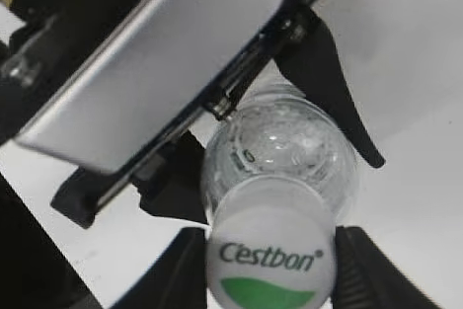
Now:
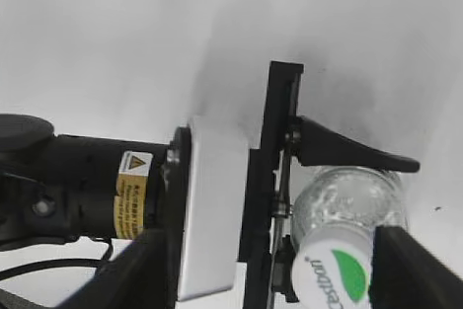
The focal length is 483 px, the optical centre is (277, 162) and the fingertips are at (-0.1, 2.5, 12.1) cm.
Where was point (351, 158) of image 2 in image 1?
[333, 103]
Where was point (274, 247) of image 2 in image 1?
[170, 135]
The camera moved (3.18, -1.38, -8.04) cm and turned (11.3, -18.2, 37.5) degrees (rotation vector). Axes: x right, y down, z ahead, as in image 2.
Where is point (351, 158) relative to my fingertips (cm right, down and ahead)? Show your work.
Match in image 1: (333, 103)
Lens distortion: small
With the camera's turn undone = (333, 103) rotated by (-11.3, 18.2, -37.5) degrees = (466, 117)
Disparity in x = 466 - 351 = 115 px
Pixels from centre = 466 - 277 = 189 px
Depth = (focal length * move right - pixels from centre * move ahead) / disparity = (483 * 3.18 - 189 * (-8.04)) / 115 = (1535.94 - (-1519.56)) / 115 = 3055.5 / 115 = 26.6 cm
Right of the camera = (x - centre x) * depth / focal length = (351 - 277) * 26.6 / 483 = 4.1 cm
Down from the camera = (y - centre y) * depth / focal length = (158 - 162) * 26.6 / 483 = -0.2 cm
From the fingertips = (right, down, depth) - fingertips = (4.1, -0.2, 26.6) - (-0.1, 2.5, 12.1) = (4.2, -2.7, 14.5) cm
Between the fingers? no
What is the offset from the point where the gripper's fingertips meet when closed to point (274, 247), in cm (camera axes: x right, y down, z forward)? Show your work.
Match in image 1: (170, 135)
Lens distortion: small
With the camera's turn undone = (170, 135) rotated by (-11.3, 18.2, -37.5) degrees = (351, 246)
Disparity in x = 351 - 274 = 77 px
Pixels from centre = 351 - 277 = 74 px
Depth = (focal length * move right - pixels from centre * move ahead) / disparity = (483 * 3.18 - 74 * (-8.04)) / 77 = (1535.94 - (-594.96)) / 77 = 2130.9 / 77 = 27.7 cm
Right of the camera = (x - centre x) * depth / focal length = (274 - 277) * 27.7 / 483 = -0.2 cm
Down from the camera = (y - centre y) * depth / focal length = (247 - 162) * 27.7 / 483 = 4.9 cm
From the fingertips = (right, down, depth) - fingertips = (-0.2, 4.9, 27.7) - (-0.1, 2.5, 12.1) = (-0.1, 2.4, 15.6) cm
Between the fingers? no
